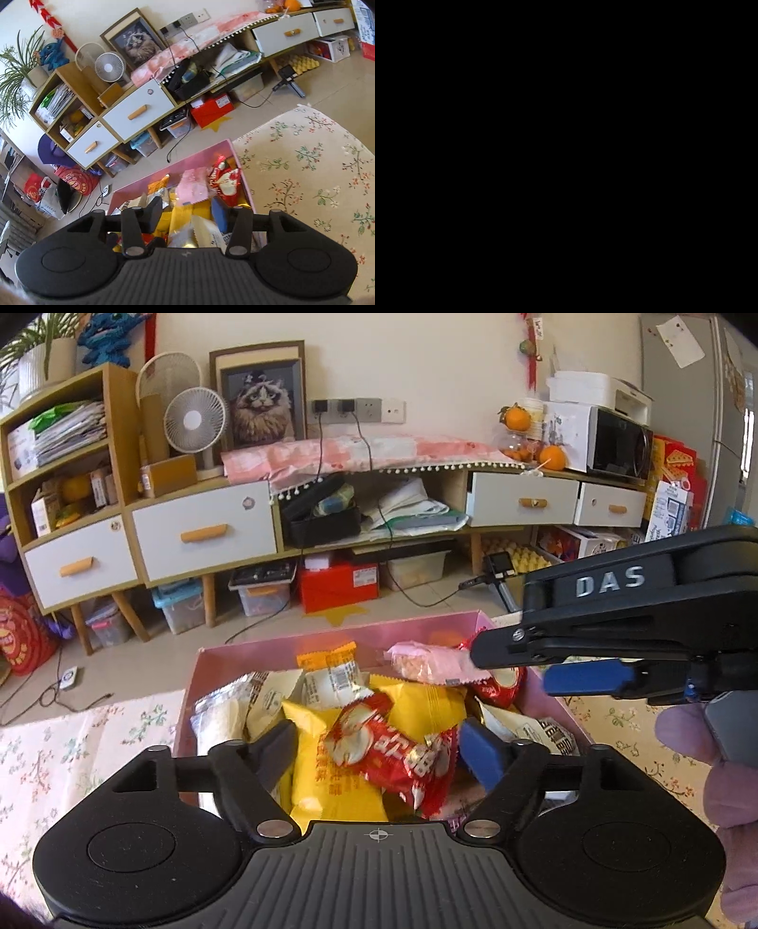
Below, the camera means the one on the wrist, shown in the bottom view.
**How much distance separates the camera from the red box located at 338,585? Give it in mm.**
993 millimetres.

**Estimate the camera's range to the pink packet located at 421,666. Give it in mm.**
235 millimetres.

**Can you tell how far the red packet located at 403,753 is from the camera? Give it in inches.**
5.9 inches.

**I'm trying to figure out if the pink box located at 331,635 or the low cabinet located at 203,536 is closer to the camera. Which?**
The pink box.

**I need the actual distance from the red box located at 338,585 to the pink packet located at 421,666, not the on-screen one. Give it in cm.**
79.2 centimetres.

